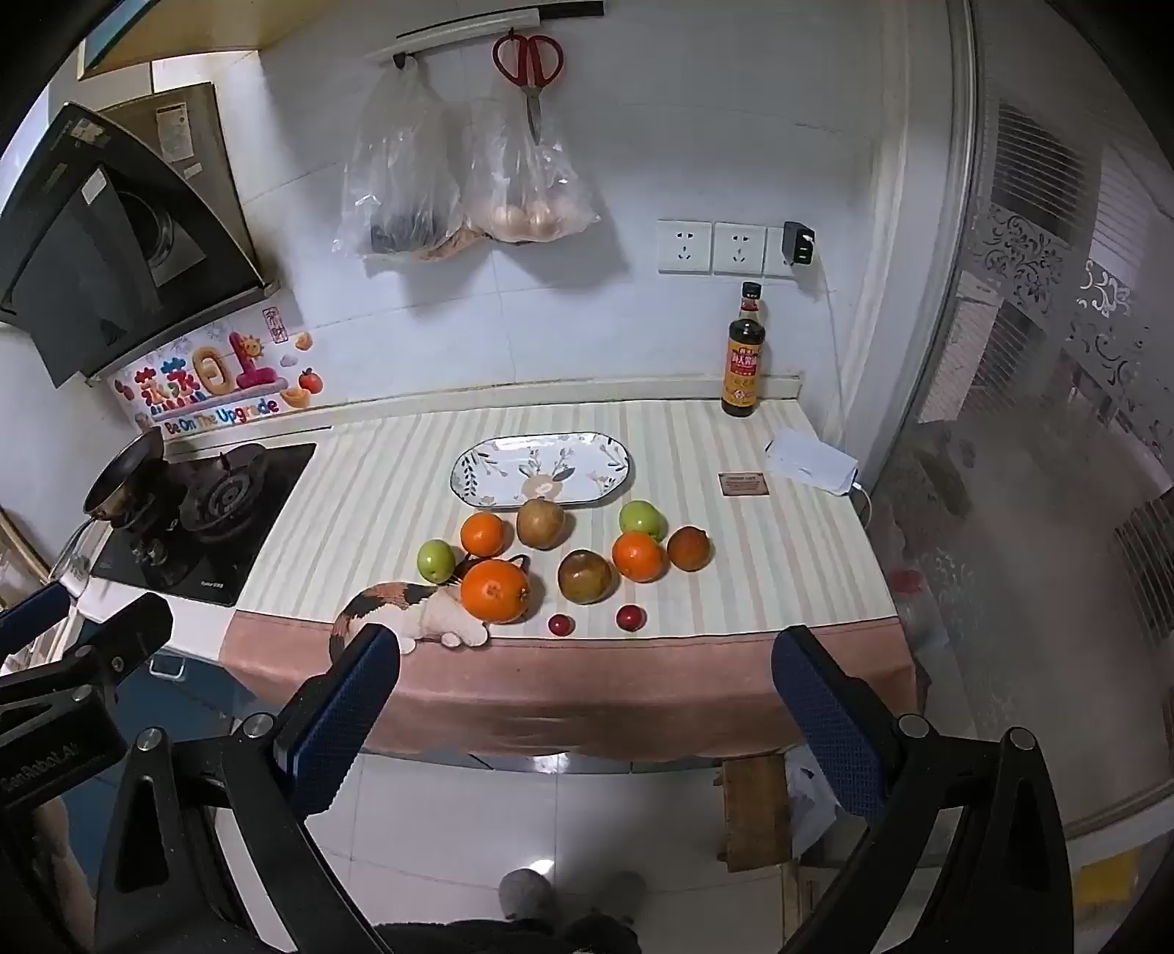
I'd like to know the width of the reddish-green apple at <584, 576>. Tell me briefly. I'd put it at 2.7 in.
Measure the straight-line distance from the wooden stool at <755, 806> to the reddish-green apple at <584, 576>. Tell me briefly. The distance is about 30.1 in.
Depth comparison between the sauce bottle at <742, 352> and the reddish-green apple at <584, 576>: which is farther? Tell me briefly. Farther: the sauce bottle
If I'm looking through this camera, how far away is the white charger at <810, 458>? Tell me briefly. I'd estimate 26.3 in.
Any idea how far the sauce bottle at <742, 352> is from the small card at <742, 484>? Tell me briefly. Close to 8.6 in.
